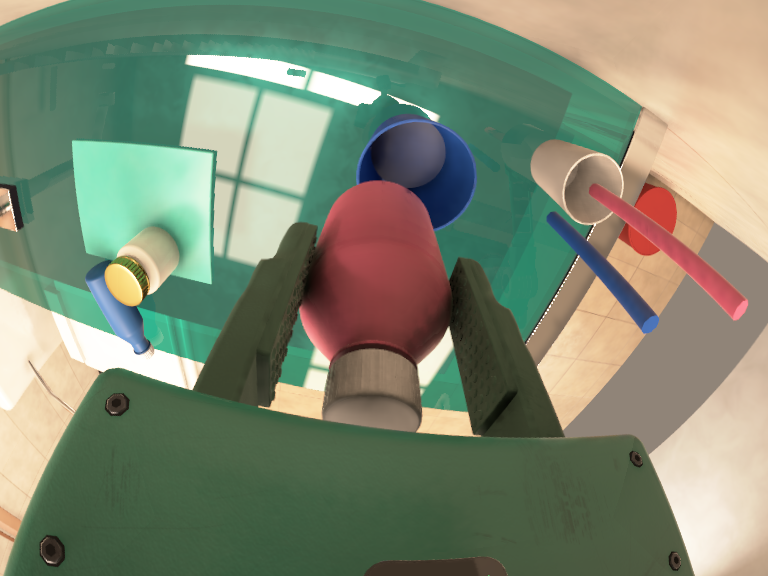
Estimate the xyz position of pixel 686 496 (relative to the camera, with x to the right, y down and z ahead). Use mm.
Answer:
(3323, 2290, 2137)

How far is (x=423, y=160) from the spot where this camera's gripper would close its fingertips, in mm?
219

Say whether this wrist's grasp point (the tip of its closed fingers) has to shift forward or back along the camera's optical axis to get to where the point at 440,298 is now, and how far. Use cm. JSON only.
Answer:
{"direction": "back", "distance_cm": 2.9}

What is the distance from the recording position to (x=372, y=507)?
3.7 centimetres

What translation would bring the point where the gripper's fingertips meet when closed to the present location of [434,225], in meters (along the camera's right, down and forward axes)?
(0.041, -0.035, 0.121)

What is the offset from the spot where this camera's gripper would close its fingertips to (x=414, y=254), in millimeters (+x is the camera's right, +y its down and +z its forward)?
(10, 3, -32)

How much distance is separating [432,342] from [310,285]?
4.7cm

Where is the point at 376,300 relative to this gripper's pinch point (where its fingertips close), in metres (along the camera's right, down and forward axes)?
(-0.002, 0.019, -0.041)

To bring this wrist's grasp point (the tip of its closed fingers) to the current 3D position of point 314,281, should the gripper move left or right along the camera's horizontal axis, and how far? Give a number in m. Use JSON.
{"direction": "left", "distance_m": 0.024}

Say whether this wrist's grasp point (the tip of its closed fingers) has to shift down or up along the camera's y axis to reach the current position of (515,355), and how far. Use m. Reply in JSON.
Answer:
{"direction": "down", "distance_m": 0.034}

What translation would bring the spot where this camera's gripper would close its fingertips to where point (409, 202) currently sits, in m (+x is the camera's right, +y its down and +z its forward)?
(0.012, -0.026, 0.013)

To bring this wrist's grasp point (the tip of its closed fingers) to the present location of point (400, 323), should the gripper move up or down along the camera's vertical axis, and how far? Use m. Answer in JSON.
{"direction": "down", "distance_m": 0.026}

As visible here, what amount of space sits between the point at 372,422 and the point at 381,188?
0.377 ft

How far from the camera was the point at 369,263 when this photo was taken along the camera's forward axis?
109mm

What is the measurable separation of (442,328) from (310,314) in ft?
0.156

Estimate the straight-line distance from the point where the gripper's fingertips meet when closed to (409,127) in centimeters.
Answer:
21.9

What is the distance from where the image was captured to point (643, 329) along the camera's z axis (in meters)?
0.153

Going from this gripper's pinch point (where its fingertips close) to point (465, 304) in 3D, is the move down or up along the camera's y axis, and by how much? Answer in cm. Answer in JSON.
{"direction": "down", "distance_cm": 2.1}

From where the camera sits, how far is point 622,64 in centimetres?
19.4

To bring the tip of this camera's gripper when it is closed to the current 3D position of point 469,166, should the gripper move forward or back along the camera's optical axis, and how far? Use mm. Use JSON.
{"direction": "forward", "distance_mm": 100}
